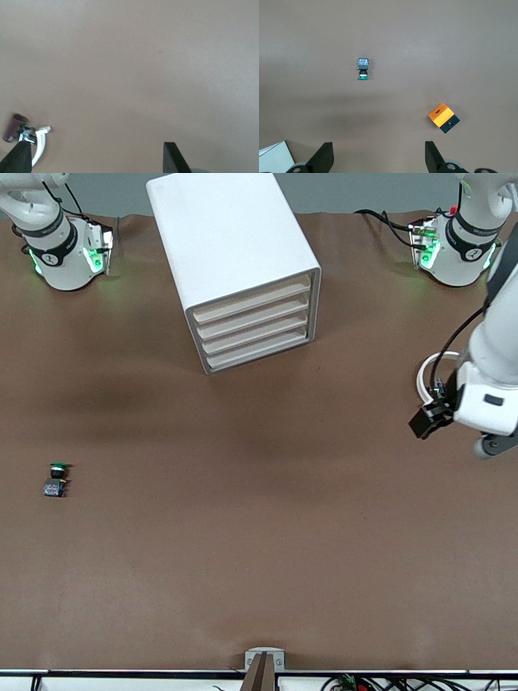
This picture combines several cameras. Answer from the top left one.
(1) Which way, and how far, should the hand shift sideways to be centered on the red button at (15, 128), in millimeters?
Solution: left 208 millimeters
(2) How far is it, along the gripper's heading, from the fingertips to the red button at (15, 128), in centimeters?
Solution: 33.9 centimeters
